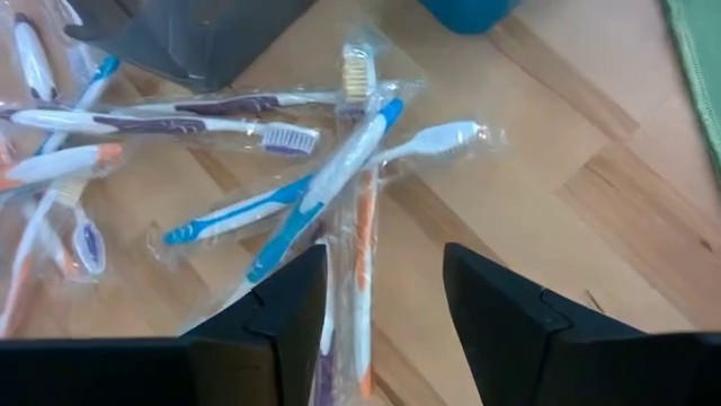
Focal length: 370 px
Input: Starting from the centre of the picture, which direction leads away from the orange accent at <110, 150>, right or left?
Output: right
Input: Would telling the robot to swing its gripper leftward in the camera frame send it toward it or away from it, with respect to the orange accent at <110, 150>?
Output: toward it
